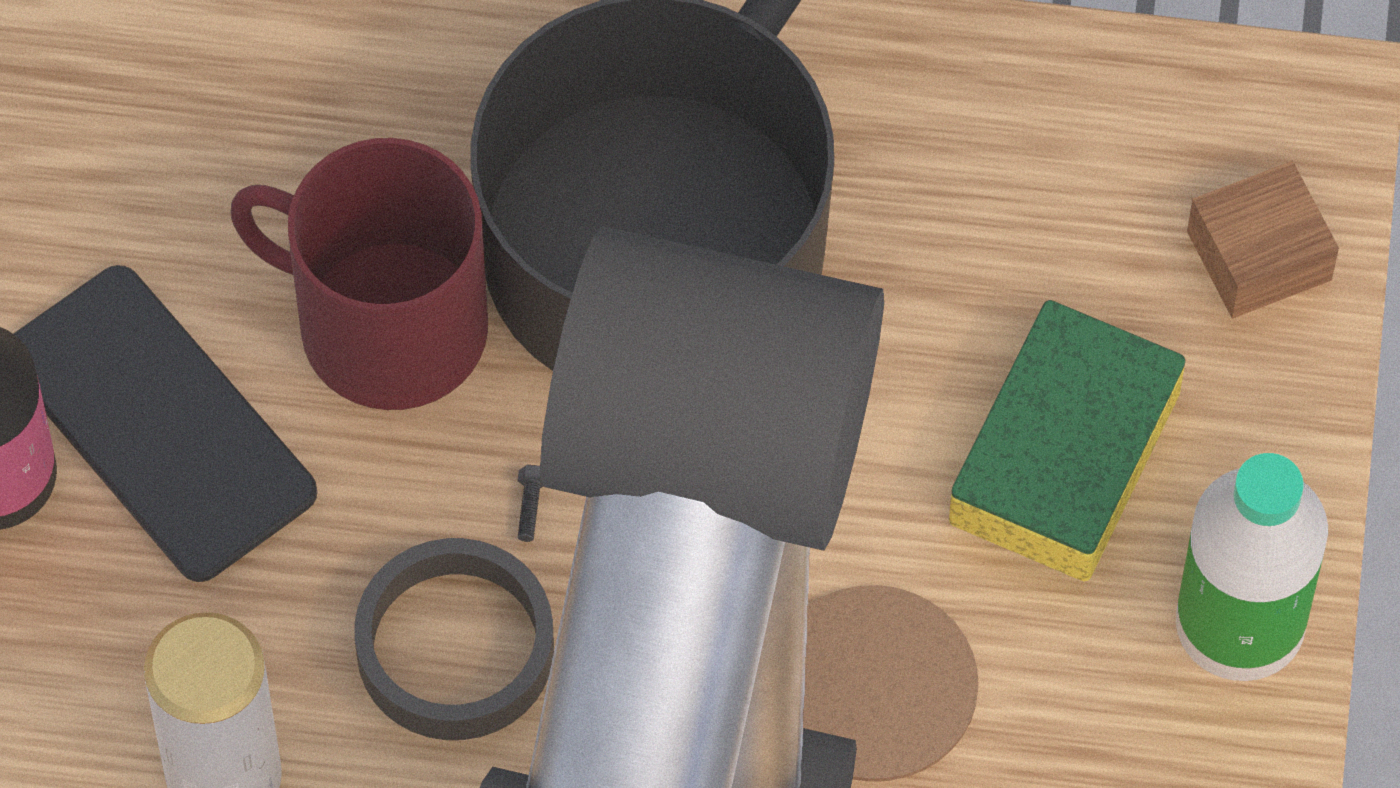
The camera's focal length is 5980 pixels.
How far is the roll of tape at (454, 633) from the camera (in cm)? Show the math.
Real size ≈ 9.6 cm
Opposite edges: (454, 538), (454, 739)
Size in pixels = 739 − 538 = 201 px
Depth = focal length × real size / size in pixels = 5980 × 9.6 / 201 = 285.6 cm
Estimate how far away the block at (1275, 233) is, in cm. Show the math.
Real size ≈ 6.0 cm
Opposite edges: (1203, 262), (1321, 216)
Size in pixels = √((1321 − 1203)² + (262 − 216)²) = 127 px
Depth = focal length × real size / size in pixels = 5980 × 6.0 / 127 = 282.5 cm
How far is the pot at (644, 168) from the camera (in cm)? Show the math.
Real size ≈ 18.0 cm
Opposite edges: (480, 209), (830, 122)
Size in pixels = √((830 − 480)² + (209 − 122)²) = 361 px
Depth = focal length × real size / size in pixels = 5980 × 18.0 / 361 = 298.2 cm
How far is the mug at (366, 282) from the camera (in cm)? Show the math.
Real size ≈ 9.7 cm
Opposite edges: (298, 311), (482, 235)
Size in pixels = √((482 − 298)² + (311 − 235)²) = 199 px
Depth = focal length × real size / size in pixels = 5980 × 9.7 / 199 = 291.5 cm
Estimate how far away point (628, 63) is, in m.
2.874
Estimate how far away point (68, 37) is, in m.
2.922
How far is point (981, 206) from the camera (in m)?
2.883
